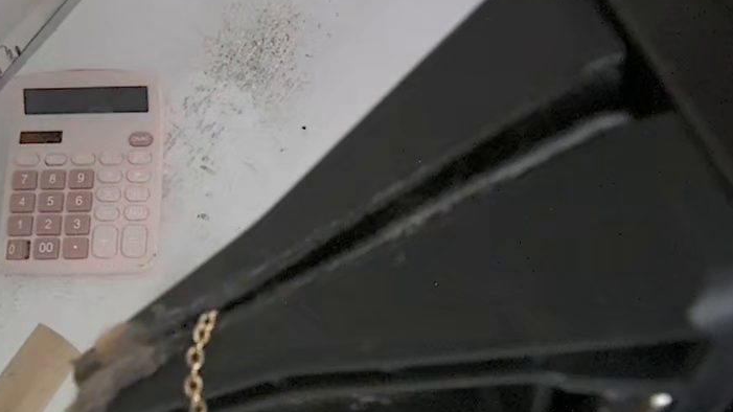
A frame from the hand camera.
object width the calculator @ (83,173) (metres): 0.118
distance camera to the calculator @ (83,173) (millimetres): 523
